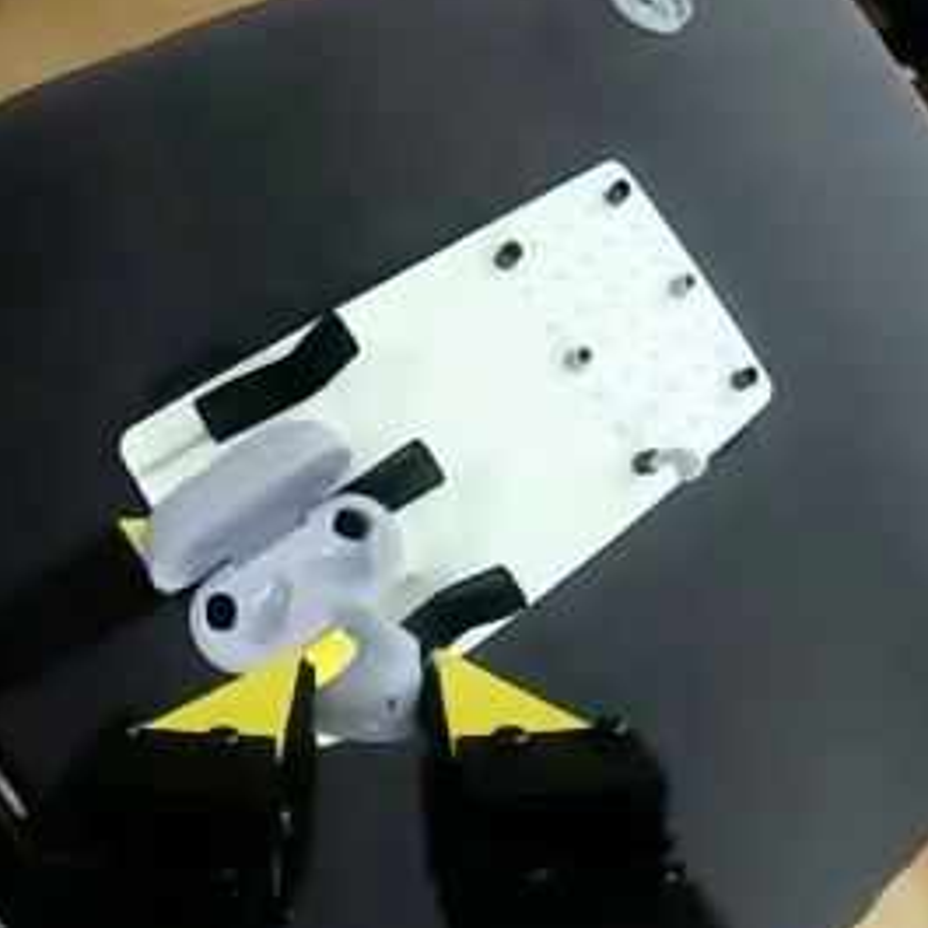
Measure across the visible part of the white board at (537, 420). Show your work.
Physical span: about 16.1 cm
Endpoints: (442, 250), (608, 546)
Span in pixels = sqrt((608 - 442)^2 + (546 - 250)^2) = 339 px
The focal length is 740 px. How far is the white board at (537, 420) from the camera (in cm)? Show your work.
Depth = focal length * physical span / span in pixels = 740 * 16.1 / 339 = 35.1 cm
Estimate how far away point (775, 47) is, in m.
0.458
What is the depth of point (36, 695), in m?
0.271
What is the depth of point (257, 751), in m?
0.080
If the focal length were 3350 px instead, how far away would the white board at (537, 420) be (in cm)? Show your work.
Depth = focal length * physical span / span in pixels = 3350 * 16.1 / 339 = 159.1 cm
